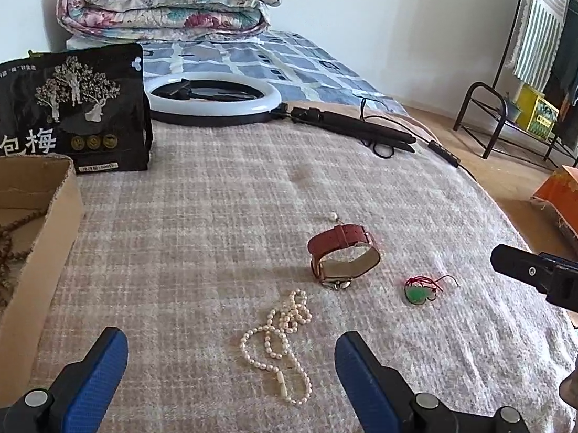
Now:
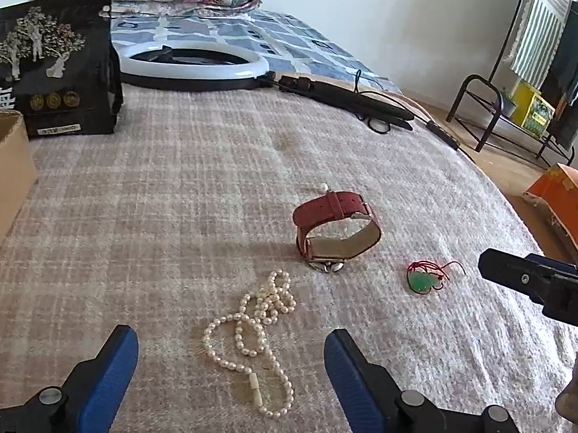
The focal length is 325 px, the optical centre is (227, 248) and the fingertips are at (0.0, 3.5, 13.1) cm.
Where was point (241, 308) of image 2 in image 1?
[268, 321]
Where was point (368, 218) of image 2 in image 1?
[368, 245]
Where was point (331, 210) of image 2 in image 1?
[338, 241]
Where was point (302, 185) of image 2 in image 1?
[315, 215]
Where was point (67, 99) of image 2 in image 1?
[106, 141]
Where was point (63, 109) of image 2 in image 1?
[102, 150]
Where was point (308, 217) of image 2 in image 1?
[320, 246]
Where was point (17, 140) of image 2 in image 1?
[70, 183]
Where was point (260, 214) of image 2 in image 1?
[281, 242]
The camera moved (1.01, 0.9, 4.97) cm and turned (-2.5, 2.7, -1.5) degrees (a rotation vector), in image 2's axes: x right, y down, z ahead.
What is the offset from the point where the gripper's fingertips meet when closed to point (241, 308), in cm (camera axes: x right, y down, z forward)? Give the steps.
Same point in image 1: (268, 321)
Lens distortion: too large to triangulate
Depth by eye ≈ 18.8 cm
Right of the camera = (x - centre x) · depth / focal length = (241 - 227) · 18.8 / 325 = 0.8 cm
Down from the camera = (y - centre y) · depth / focal length = (308 - 248) · 18.8 / 325 = 3.5 cm
Offset = (right, down, depth) - fingertips = (0.8, 3.5, 18.8) - (0.0, 3.5, 13.1) = (0.8, 0.0, 5.7) cm
If I closed now, would that point be between the fingertips? no
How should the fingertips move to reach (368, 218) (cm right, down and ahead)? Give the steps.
Same point in image 1: (368, 245)
Lens distortion: too large to triangulate
Depth by eye ≈ 18.9 cm
Right of the camera ≈ 8.8 cm
Down from the camera ≈ -1.9 cm
Offset = (right, down, depth) - fingertips = (8.8, -1.9, 18.9) - (0.0, 3.5, 13.1) = (8.8, -5.4, 5.8) cm
If I closed now, would that point be between the fingertips? no
